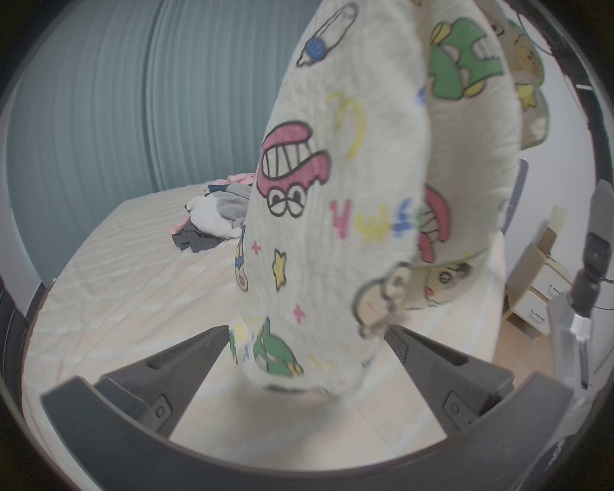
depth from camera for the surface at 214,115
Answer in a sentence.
The range from the camera to the surface at 214,115 is 96.0 cm.

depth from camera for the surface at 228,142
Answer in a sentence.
The range from the camera to the surface at 228,142 is 114.1 cm.

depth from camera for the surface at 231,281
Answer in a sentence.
The range from the camera to the surface at 231,281 is 28.2 cm.

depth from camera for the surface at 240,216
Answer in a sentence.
The range from the camera to the surface at 240,216 is 42.7 cm.

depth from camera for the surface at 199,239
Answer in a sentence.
The range from the camera to the surface at 199,239 is 36.2 cm.

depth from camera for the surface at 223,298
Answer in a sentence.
The range from the camera to the surface at 223,298 is 24.8 cm.

